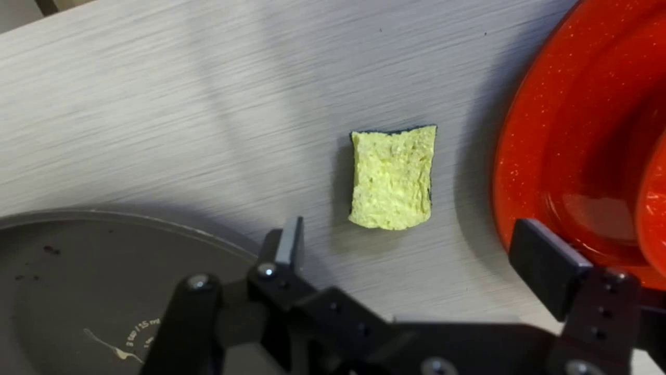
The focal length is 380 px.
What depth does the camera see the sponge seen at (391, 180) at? I'd say 9.5 inches.
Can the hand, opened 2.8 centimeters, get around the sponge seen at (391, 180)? no
